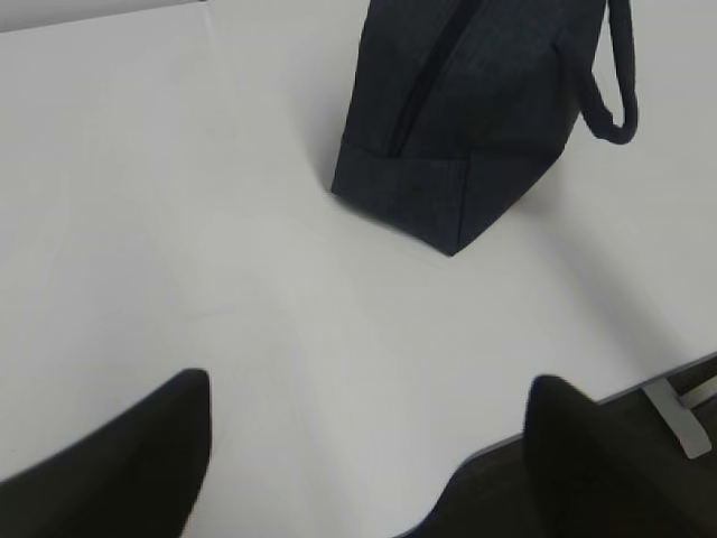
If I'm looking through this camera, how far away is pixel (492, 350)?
14.0 inches
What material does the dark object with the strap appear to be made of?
It appears to be made of fabric.
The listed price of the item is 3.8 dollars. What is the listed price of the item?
3.8 dollars
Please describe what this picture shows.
The picture shows a dark bag-like object with a looped strap near the top of a pale surface, with two dark, blurry gripper fingers at the bottom edge.
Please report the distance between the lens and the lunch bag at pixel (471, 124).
12.9 inches
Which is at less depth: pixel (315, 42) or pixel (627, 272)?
pixel (627, 272)
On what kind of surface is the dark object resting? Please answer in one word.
Table
